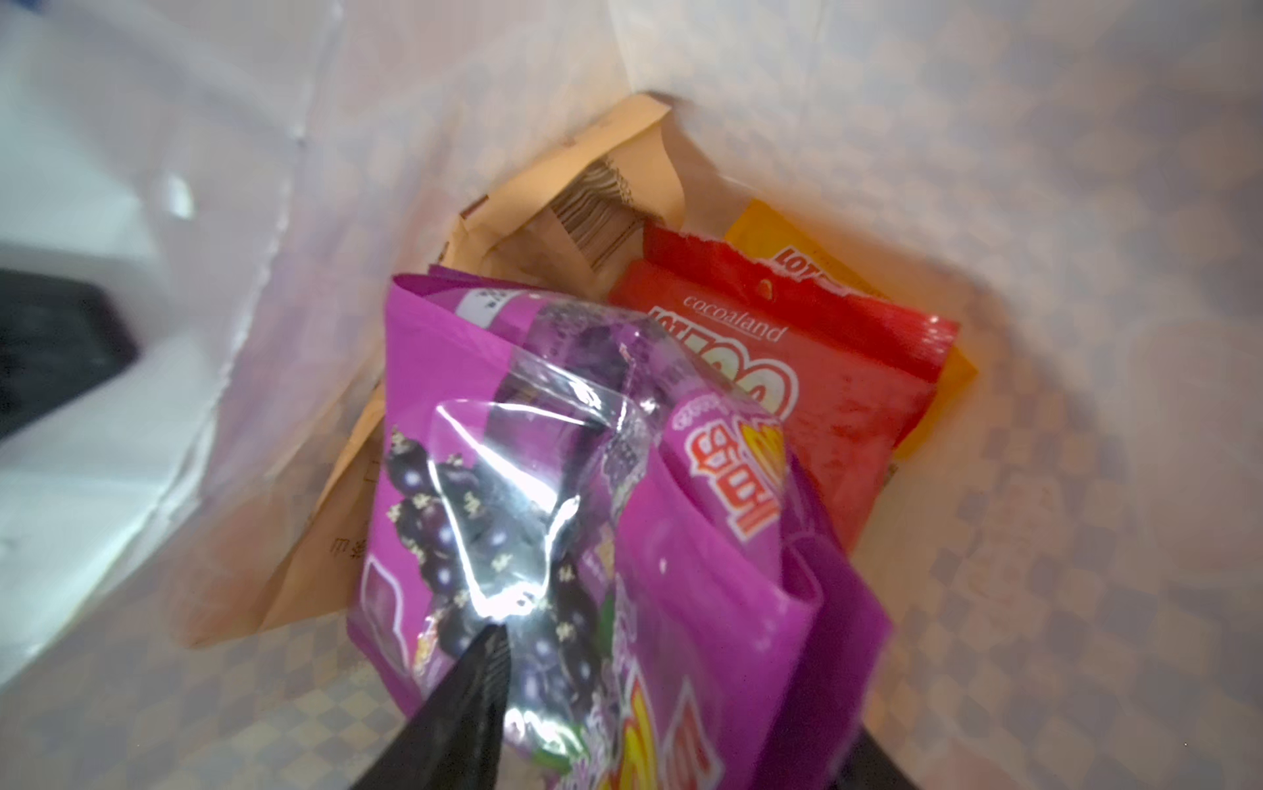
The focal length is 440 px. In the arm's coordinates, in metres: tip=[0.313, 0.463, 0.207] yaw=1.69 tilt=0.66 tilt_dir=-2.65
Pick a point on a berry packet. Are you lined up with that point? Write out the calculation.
Berry packet: pixel (598, 508)
Going straight down, the gripper lands at: (623, 650)
Offset right in the picture ≈ -0.007 m
Offset up in the picture ≈ 0.028 m
Picture right, in the arm's axes = (cos(yaw), sin(yaw)) = (cos(1.69), sin(1.69)) = (-0.119, 0.993)
Picture up, in the arm's axes = (-sin(yaw), cos(yaw)) = (-0.993, -0.119)
Move = offset right · picture right + offset up · picture up = -0.007 · (-0.119, 0.993) + 0.028 · (-0.993, -0.119) = (-0.027, -0.010) m
New position = tip + move = (0.313, 0.463) + (-0.027, -0.010) = (0.286, 0.453) m
Distance to move = √((-0.027)² + (-0.010)²) = 0.029 m
Lined up (within 0.02 m)? 0.029 ≥ 0.02, so no
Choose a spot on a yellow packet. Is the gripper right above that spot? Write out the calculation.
Yellow packet: pixel (760, 234)
Going straight down, the gripper lands at: (623, 650)
Offset right in the picture ≈ 0.037 m
Offset up in the picture ≈ 0.144 m
Picture right, in the arm's axes = (cos(yaw), sin(yaw)) = (cos(1.69), sin(1.69)) = (-0.119, 0.993)
Picture up, in the arm's axes = (-sin(yaw), cos(yaw)) = (-0.993, -0.119)
Move = offset right · picture right + offset up · picture up = 0.037 · (-0.119, 0.993) + 0.144 · (-0.993, -0.119) = (-0.147, 0.020) m
New position = tip + move = (0.313, 0.463) + (-0.147, 0.020) = (0.166, 0.483) m
Distance to move = √((-0.147)² + 0.020²) = 0.148 m
Lined up (within 0.02 m)? 0.148 ≥ 0.02, so no
